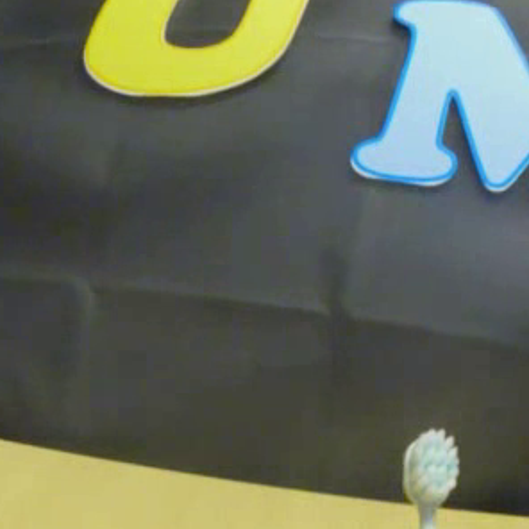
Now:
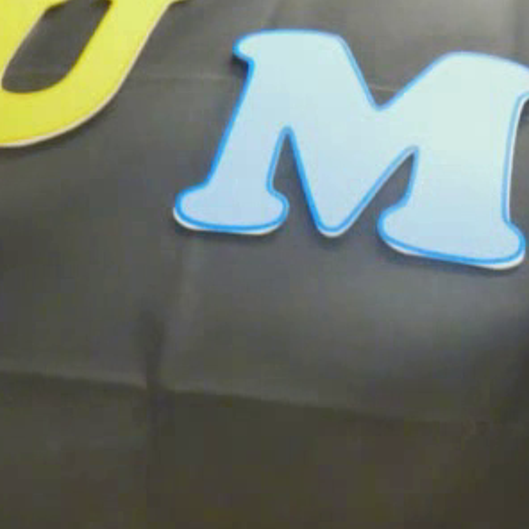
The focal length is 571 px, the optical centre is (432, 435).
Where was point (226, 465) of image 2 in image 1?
[396, 387]
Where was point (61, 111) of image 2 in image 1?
[234, 65]
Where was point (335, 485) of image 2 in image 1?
[489, 409]
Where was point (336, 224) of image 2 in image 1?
[501, 181]
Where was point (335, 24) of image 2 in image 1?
out of view
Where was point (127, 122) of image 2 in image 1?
[295, 77]
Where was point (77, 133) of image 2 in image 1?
[250, 86]
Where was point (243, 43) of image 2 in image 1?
[403, 9]
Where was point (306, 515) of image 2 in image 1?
[461, 434]
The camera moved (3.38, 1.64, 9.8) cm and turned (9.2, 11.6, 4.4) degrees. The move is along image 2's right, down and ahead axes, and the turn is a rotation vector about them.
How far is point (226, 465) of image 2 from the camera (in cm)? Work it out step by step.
Same point in image 1: (396, 387)
Lens distortion: too large to triangulate
Depth ≈ 57.7 cm
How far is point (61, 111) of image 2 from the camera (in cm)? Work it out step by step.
Same point in image 1: (234, 65)
Lens distortion: too large to triangulate
Depth ≈ 46.1 cm
